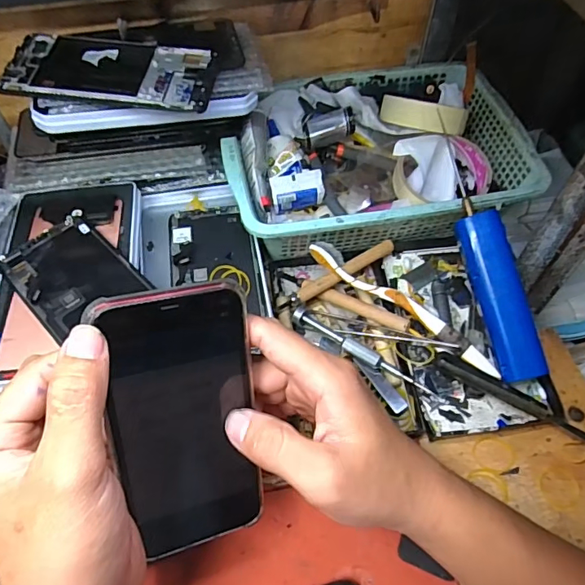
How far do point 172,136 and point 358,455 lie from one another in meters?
0.320

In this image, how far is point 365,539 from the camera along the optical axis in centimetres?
32.4

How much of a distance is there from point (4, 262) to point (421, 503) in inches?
13.15

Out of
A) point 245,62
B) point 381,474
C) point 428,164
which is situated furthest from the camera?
point 428,164

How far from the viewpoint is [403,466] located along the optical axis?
0.816 feet

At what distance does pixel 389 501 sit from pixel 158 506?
4.75 inches

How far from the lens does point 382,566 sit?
0.314m

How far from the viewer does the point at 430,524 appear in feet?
0.824

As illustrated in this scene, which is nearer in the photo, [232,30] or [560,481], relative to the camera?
[560,481]

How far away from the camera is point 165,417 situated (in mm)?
251

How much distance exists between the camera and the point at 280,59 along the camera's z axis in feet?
1.511

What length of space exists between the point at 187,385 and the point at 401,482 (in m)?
0.120

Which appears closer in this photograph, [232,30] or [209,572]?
[209,572]

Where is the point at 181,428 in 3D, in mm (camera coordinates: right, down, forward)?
(-59, 72, 256)

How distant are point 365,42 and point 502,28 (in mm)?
438

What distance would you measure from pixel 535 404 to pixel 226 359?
0.238m

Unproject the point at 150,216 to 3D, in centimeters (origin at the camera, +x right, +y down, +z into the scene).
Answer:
(-12.9, -6.9, 43.9)

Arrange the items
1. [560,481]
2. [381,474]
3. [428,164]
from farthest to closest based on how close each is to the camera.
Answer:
[428,164]
[560,481]
[381,474]

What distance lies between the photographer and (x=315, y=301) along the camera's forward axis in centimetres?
42.7

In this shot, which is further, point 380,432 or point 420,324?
point 420,324

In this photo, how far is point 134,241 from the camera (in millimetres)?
391

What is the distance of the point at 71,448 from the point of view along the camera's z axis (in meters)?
0.192

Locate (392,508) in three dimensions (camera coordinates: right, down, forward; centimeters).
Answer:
(5.0, 10.7, 24.0)
